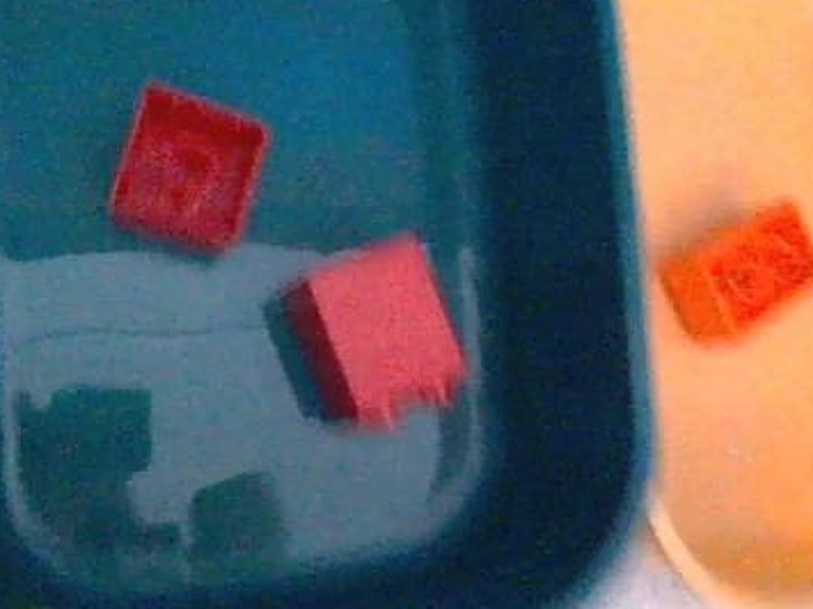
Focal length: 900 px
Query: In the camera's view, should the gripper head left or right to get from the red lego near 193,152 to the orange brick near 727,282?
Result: Right
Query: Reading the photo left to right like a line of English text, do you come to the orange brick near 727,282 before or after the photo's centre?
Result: After
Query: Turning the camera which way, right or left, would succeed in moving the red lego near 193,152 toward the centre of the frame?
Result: Left
